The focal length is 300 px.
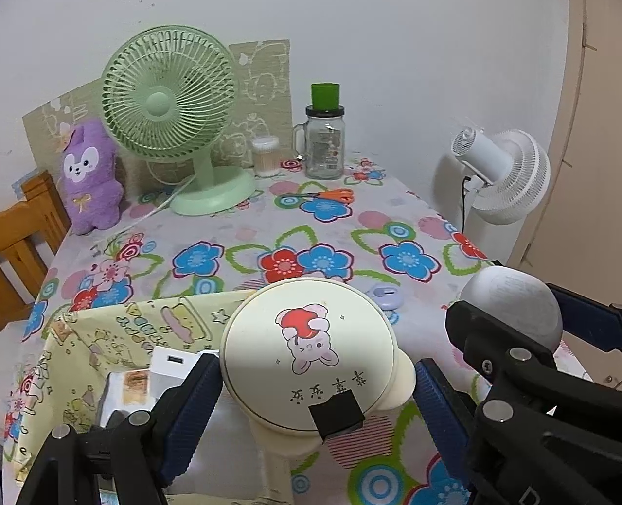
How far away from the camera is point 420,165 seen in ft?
2.69

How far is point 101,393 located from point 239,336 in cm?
23.1

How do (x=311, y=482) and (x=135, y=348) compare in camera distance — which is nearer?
(x=311, y=482)

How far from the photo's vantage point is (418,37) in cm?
57.3

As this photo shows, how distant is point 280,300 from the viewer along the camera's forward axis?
0.13 meters

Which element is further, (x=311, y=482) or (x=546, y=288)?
(x=311, y=482)

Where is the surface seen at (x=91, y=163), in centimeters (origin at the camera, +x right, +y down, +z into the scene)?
(-41.4, -17.9, 43.7)

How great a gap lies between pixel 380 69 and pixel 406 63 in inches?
3.17

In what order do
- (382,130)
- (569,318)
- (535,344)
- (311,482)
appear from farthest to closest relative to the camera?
1. (382,130)
2. (311,482)
3. (569,318)
4. (535,344)

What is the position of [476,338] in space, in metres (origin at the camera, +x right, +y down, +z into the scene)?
(0.059, 0.029, 0.091)

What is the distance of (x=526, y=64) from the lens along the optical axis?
2.213 feet

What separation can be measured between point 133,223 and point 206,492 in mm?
482

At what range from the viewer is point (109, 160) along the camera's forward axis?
46.3 cm

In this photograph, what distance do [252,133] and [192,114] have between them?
10.75 inches

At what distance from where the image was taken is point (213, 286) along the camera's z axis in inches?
14.17

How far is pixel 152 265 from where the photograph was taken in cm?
39.6

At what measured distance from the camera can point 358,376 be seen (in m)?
0.11

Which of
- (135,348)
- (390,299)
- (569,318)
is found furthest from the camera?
(390,299)

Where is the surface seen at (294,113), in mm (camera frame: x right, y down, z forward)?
(-37, -316, 623)

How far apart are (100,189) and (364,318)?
0.56 metres

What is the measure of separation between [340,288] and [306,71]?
0.60m

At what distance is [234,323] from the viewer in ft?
0.41
